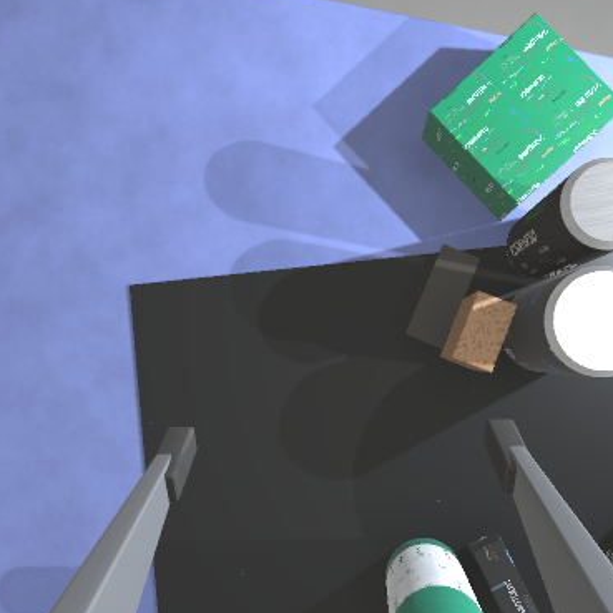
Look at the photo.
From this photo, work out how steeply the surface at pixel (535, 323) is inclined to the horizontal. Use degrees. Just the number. 90
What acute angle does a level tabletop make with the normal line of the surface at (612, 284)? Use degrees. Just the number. 90
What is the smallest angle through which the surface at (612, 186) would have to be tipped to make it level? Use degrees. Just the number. 0
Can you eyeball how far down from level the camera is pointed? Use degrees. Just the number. 82
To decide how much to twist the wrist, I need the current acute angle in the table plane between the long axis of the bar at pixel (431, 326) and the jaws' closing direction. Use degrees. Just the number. 66
